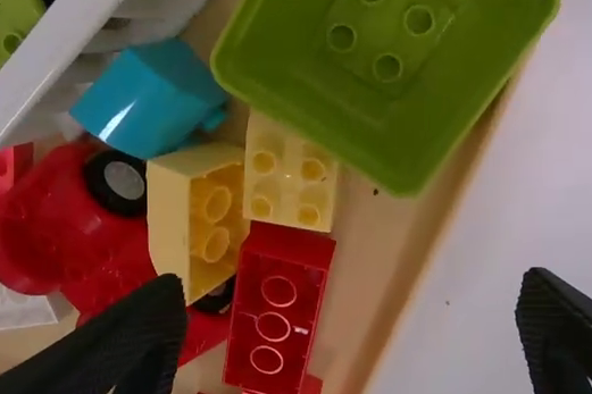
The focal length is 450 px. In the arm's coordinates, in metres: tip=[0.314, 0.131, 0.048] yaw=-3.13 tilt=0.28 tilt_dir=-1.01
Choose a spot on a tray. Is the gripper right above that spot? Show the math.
Tray: at (386, 260)
Going straight down, the gripper lands at: (382, 181)
Gap right in the image ≈ 0.003 m
Gap up in the image ≈ -0.033 m
Image right, in the arm's axes = (cos(yaw), sin(yaw)) = (cos(-3.13), sin(-3.13)) = (-1.000, -0.012)
Image up, in the arm's axes = (-sin(yaw), cos(yaw)) = (0.012, -1.000)
Move = gap right × image right + gap up × image up = 0.003 × (-1.000, -0.012) + (-0.033) × (0.012, -1.000) = (-0.003, 0.033) m
Target = tip + move = (0.314, 0.131) + (-0.003, 0.033) = (0.311, 0.164) m
Distance to move = √((-0.003)² + 0.033²) = 0.033 m
Lined up (within 0.02 m)? 0.033 ≥ 0.02, so no
